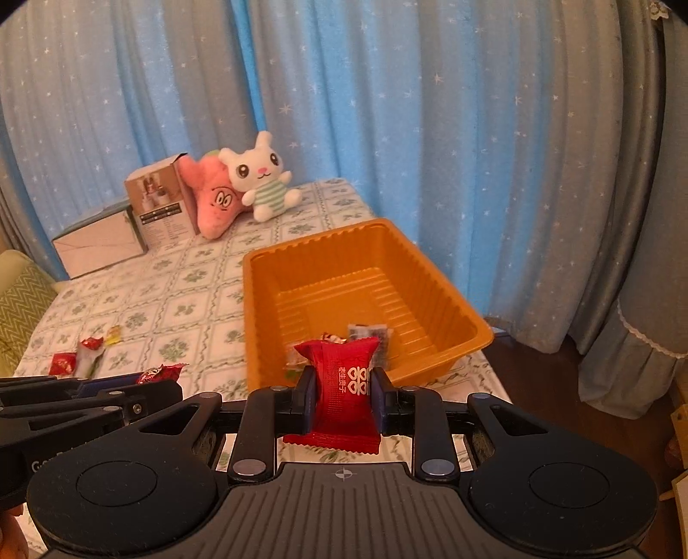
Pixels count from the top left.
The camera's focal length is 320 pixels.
**Question:** Which has more distance from the camera: point <112, 195> or point <105, 93>?
**Answer:** Comparing how far point <105, 93> and point <112, 195> are from the camera, the farther is point <112, 195>.

**Question:** Quick check: how far is point <105, 93> from point <446, 309>?
**Answer:** The estimated distance from point <446, 309> to point <105, 93> is 45.7in.

**Question:** How far is point <446, 309> from where the picture was taken?
**Answer:** The camera sees point <446, 309> at a depth of 12.3in.

**Question:** Can you tell how far point <472, 348> is from the camera?
**Answer:** The picture puts point <472, 348> at a depth of 9.9in.

